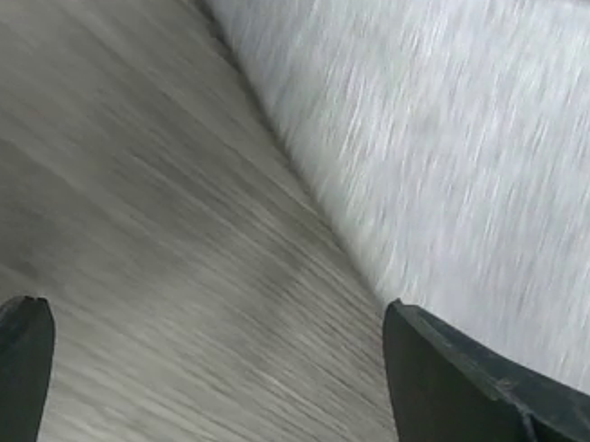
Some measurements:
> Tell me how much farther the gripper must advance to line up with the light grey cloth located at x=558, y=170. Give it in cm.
Approx. 7.3 cm
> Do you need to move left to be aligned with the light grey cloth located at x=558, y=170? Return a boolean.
False
